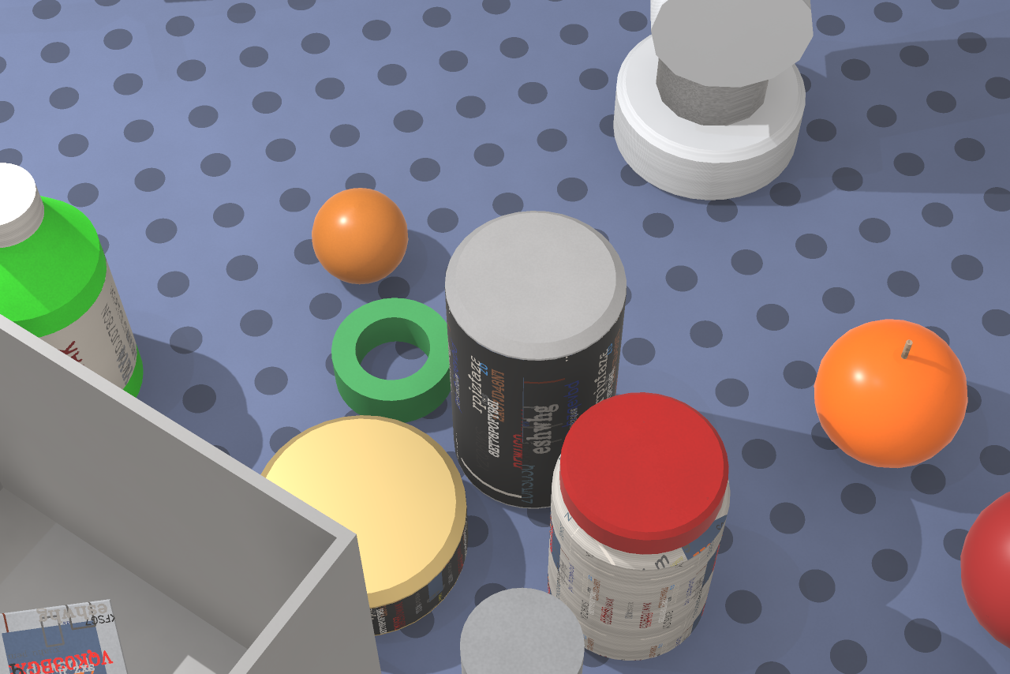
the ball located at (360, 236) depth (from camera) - 69.6 cm
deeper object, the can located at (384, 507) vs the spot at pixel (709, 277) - The spot at pixel (709, 277)
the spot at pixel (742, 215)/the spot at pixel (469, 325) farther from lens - The spot at pixel (742, 215)
